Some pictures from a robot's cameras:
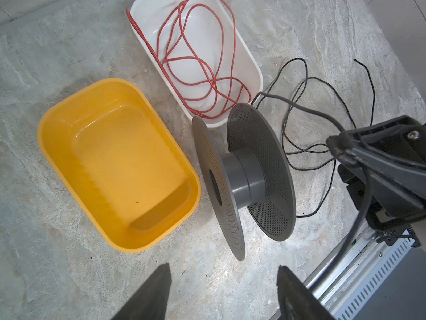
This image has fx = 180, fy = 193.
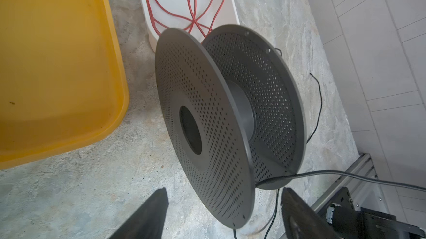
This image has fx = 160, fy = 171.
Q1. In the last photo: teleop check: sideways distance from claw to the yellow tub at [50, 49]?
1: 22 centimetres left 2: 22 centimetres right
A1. 1

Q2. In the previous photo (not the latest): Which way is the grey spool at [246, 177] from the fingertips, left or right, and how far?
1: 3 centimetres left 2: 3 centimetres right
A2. 2

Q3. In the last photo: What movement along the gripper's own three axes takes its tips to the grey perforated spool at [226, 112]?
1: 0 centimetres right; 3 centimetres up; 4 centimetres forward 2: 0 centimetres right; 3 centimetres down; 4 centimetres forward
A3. 1

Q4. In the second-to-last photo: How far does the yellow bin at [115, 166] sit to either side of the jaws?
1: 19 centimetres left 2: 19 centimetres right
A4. 1

